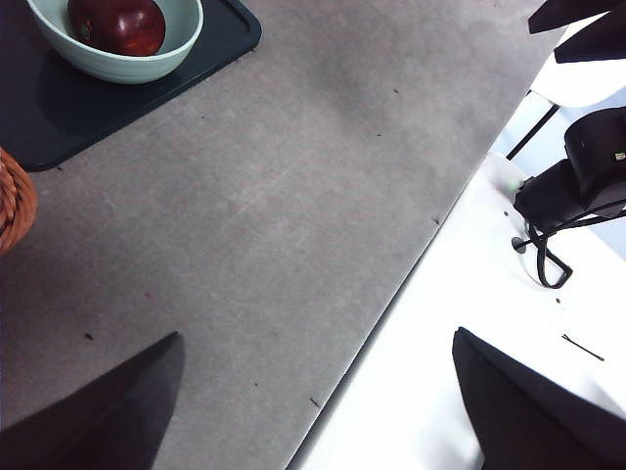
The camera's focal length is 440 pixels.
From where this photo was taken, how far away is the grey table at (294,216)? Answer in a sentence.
Measured from the camera, the grey table at (294,216) is 38.0cm away.
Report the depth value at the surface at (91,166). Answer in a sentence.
The camera sees the surface at (91,166) at a depth of 32.5cm.
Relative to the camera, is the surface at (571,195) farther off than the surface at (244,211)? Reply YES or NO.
YES
